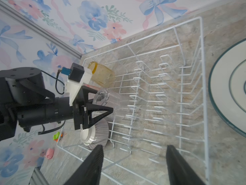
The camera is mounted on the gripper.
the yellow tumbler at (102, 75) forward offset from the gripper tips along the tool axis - 34.7 cm
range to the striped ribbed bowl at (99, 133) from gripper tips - 30.9 cm
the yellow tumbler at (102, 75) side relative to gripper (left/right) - left
